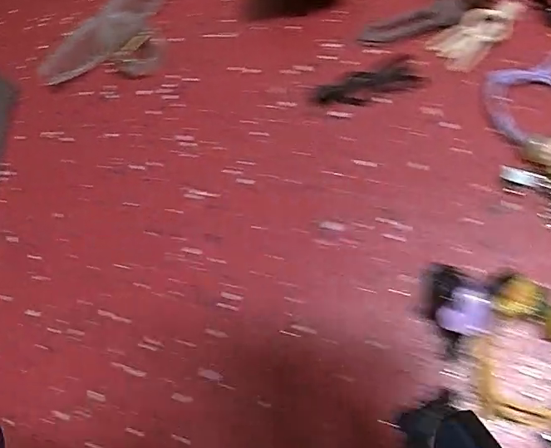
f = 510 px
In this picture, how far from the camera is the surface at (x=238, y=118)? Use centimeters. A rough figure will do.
26 centimeters
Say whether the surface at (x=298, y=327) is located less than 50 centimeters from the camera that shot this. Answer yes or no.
Yes
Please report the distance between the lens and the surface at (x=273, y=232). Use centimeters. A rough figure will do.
23 centimeters
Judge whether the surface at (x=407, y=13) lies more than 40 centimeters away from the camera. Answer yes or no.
No
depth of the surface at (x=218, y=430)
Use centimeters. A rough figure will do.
21 centimeters
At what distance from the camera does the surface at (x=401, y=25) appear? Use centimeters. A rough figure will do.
25 centimeters
